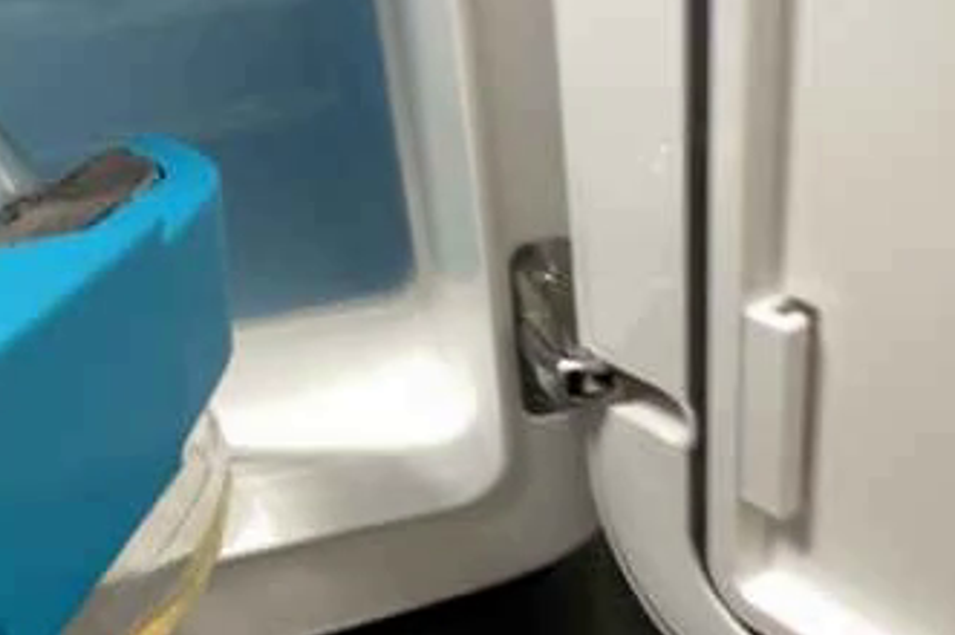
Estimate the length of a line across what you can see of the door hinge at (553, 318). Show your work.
True span ≈ 2.8 cm
Edges: (535, 244), (575, 404)
Span in pixels = √((575 − 535)² + (404 − 244)²) = 165 px
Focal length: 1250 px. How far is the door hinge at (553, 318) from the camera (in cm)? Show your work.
Depth = focal length × true span ÷ span in pixels = 1250 × 2.8 ÷ 165 = 21.2 cm
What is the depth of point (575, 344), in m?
0.211
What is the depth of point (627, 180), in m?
0.185
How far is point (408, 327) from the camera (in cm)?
28.2
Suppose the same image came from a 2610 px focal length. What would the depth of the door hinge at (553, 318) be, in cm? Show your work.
Depth = focal length × true span ÷ span in pixels = 2610 × 2.8 ÷ 165 = 44.3 cm
